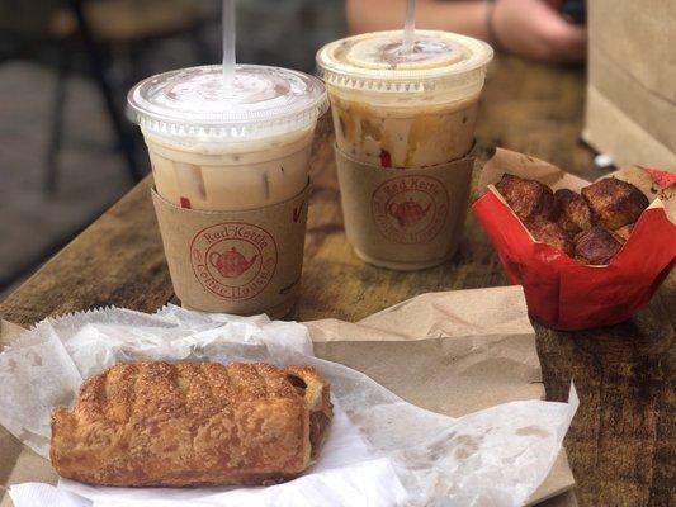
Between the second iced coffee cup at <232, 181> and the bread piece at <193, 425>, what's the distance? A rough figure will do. Around 13 centimeters.
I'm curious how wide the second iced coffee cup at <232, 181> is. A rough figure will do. Around 8 centimeters.
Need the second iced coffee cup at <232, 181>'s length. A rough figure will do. Around 13 centimeters.
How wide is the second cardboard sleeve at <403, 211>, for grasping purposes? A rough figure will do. Around 7 centimeters.
